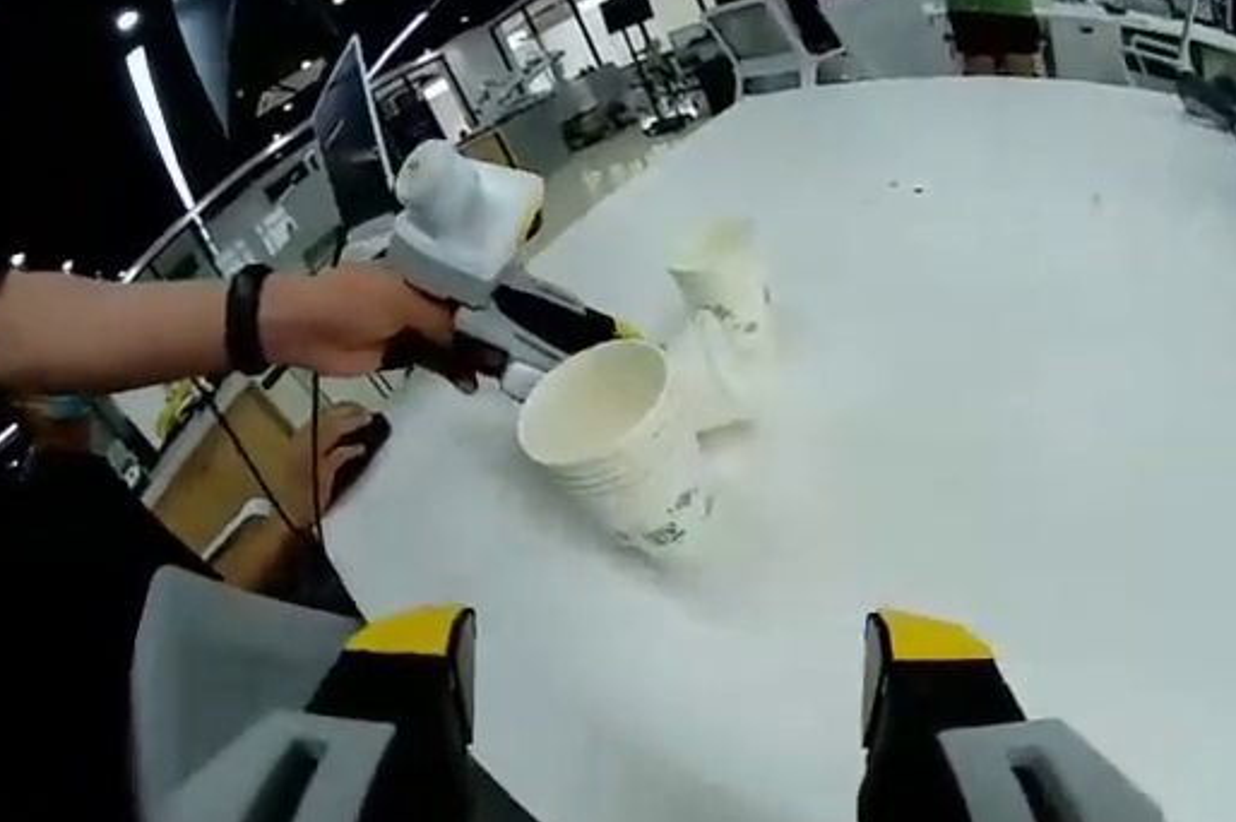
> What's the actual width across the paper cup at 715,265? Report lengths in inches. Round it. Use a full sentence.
The paper cup at 715,265 is approximately 2 inches in width.
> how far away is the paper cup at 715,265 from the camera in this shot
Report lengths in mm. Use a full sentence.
Measured from the camera, the paper cup at 715,265 is 320 millimetres away.
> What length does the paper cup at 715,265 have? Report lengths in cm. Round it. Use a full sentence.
The real-world length of the paper cup at 715,265 comes to approximately 8 centimetres.
